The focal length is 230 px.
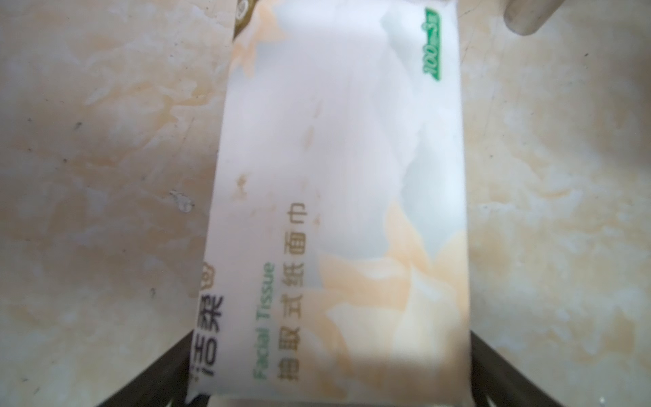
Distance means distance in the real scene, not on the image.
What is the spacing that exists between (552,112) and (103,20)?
0.968ft

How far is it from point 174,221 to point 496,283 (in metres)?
0.18

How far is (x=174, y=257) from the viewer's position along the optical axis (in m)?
0.12

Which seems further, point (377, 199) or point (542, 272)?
point (542, 272)

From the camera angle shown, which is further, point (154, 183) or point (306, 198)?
point (154, 183)

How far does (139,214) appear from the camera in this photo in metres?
0.13

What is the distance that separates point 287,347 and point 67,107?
194 millimetres

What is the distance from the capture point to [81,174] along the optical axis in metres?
0.13

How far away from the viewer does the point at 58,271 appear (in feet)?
0.40

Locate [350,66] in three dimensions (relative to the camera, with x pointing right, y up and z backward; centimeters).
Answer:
(0.8, 4.5, -8.2)

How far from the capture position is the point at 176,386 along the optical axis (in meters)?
0.07

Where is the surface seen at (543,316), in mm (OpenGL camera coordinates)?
(108, -55, -115)

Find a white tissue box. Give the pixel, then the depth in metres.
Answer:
(338,169), 0.076 metres

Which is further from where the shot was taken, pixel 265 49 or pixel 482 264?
pixel 482 264

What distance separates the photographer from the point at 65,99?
0.471ft

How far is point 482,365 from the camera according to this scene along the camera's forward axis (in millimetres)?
68

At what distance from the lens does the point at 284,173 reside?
0.251 ft

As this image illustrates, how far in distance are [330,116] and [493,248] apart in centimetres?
10.9
